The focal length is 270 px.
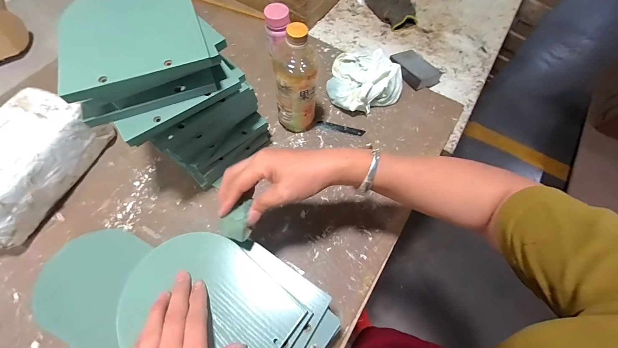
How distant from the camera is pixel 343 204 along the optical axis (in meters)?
0.474

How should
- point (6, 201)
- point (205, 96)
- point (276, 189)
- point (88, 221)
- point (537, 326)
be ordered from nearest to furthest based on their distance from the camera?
1. point (537, 326)
2. point (276, 189)
3. point (205, 96)
4. point (6, 201)
5. point (88, 221)

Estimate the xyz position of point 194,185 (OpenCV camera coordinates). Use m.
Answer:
(-0.209, 0.020, 0.487)

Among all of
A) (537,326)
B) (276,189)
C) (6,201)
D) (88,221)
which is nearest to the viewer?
(537,326)

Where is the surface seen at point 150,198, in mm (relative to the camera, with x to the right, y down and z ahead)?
(-283, 43, 476)

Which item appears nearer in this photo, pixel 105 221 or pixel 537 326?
pixel 537 326

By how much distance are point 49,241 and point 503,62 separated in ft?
5.694

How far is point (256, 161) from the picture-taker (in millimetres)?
285

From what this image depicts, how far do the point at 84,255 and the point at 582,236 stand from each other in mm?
593

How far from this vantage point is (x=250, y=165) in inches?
11.19

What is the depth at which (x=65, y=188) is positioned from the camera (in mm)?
458

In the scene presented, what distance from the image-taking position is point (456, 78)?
640 millimetres

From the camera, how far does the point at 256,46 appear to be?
654 mm

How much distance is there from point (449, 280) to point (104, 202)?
122.5cm

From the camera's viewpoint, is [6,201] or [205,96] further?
[6,201]

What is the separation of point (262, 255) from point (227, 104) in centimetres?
21.2

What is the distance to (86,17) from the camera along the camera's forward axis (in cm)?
30.8

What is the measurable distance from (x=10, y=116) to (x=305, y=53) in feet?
1.523

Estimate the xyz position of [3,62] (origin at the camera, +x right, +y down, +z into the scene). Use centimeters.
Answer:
(-69.5, -25.3, 60.7)

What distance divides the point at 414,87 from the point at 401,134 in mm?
131

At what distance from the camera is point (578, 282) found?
0.629 feet

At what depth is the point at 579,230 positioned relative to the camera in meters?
0.212
